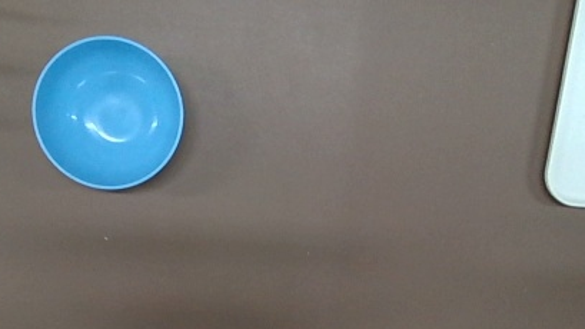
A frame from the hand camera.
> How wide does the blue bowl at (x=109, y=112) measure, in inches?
Approximately 5.3 in.
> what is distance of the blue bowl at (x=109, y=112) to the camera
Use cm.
Depth: 53.3 cm.
